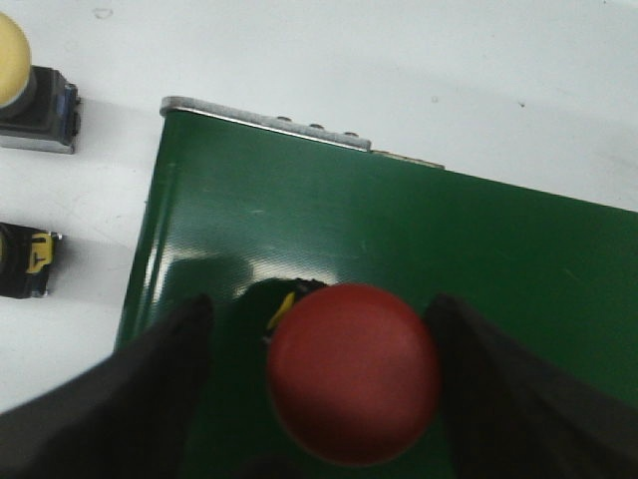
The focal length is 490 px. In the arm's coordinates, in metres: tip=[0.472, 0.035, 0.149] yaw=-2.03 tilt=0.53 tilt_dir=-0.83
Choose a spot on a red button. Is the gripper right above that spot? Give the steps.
Red button: pixel (355, 383)
Spot straight below the gripper: (318, 359)
Gap right in the image: about 0.006 m
Gap up in the image: about -0.004 m
Image right, in the arm's axes = (cos(yaw), sin(yaw)) = (cos(-2.03), sin(-2.03)) = (-0.443, -0.896)
Image up, in the arm's axes = (-sin(yaw), cos(yaw)) = (0.896, -0.443)
Move = gap right * image right + gap up * image up = 0.006 * (-0.443, -0.896) + (-0.004) * (0.896, -0.443) = (-0.006, -0.004) m
Target = tip + move = (0.472, 0.035) + (-0.006, -0.004) = (0.466, 0.031) m
Length of the move = sqrt((-0.006)^2 + (-0.004)^2) = 0.007 m
Lined up (within 0.02 m)? 0.007 < 0.02, so yes
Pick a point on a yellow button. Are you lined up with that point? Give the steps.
Yellow button: pixel (14, 45)
Spot straight below the gripper: (318, 359)
Gap right in the image: about -0.095 m
Gap up in the image: about 0.097 m
Image right, in the arm's axes = (cos(yaw), sin(yaw)) = (cos(-2.03), sin(-2.03)) = (-0.443, -0.896)
Image up, in the arm's axes = (-sin(yaw), cos(yaw)) = (0.896, -0.443)
Move = gap right * image right + gap up * image up = -0.095 * (-0.443, -0.896) + 0.097 * (0.896, -0.443) = (0.129, 0.042) m
Target = tip + move = (0.472, 0.035) + (0.129, 0.042) = (0.601, 0.077) m
Length of the move = sqrt(0.129^2 + 0.042^2) = 0.136 m
Lined up (within 0.02 m)? 0.136 >= 0.02, so no
